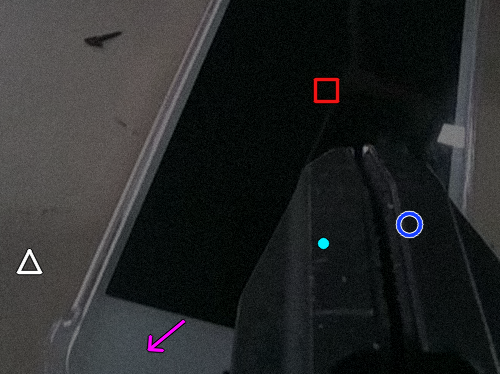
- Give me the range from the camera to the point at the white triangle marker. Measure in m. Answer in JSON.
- {"estimate_m": 0.103}
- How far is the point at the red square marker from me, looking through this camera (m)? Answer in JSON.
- {"estimate_m": 0.124}
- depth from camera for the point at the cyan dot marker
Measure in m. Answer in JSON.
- {"estimate_m": 0.066}
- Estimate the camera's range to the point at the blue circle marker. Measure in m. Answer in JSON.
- {"estimate_m": 0.067}
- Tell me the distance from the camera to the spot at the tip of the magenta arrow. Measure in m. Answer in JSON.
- {"estimate_m": 0.094}
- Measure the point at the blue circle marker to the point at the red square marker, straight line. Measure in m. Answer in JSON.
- {"estimate_m": 0.062}
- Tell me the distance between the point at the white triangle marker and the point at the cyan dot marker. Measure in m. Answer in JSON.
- {"estimate_m": 0.058}
